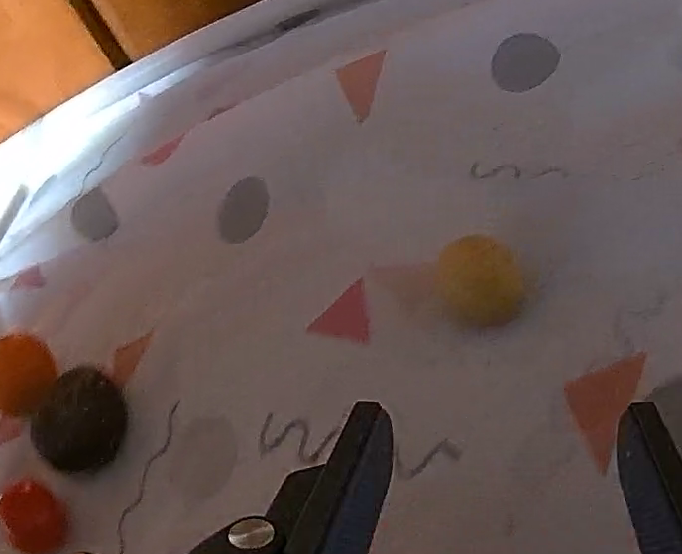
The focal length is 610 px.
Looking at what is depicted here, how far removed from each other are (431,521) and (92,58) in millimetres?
422

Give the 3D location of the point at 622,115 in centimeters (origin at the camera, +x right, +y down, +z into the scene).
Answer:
(10.8, -6.4, 21.4)

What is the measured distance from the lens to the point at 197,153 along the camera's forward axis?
0.293 m

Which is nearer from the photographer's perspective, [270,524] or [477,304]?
[270,524]

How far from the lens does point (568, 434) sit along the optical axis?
15.1 centimetres

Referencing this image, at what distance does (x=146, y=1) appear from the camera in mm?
397

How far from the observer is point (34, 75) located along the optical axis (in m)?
0.436

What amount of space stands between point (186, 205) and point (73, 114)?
0.660ft

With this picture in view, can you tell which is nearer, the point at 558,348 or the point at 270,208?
the point at 558,348

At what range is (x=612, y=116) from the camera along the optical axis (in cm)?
21.5

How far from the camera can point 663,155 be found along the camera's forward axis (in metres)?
0.194

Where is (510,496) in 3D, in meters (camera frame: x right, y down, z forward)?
(0.042, 0.058, 0.148)

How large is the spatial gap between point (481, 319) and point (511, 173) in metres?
0.067

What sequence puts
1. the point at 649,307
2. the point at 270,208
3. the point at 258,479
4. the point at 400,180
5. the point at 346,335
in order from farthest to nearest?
the point at 270,208, the point at 400,180, the point at 346,335, the point at 258,479, the point at 649,307

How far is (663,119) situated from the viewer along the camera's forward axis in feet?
0.670

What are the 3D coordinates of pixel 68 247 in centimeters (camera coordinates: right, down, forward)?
(-15.9, -1.5, 32.7)

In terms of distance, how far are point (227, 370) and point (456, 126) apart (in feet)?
0.439

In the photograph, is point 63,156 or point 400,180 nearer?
point 400,180

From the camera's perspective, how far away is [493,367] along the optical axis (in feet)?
0.577

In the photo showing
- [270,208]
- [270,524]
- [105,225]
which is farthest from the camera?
[105,225]

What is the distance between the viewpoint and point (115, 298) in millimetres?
285

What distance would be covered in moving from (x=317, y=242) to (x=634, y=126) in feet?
0.435

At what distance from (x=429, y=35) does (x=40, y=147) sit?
0.330 meters
